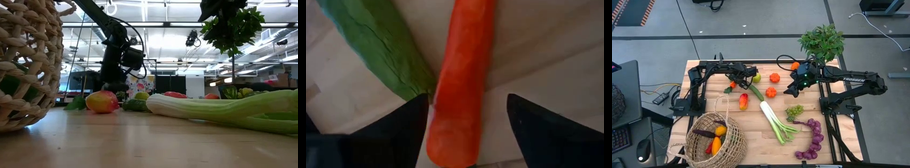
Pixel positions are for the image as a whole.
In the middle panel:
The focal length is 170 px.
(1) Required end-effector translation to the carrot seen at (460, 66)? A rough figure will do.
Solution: Travel 6 mm left, 23 mm up and 3 mm forward.
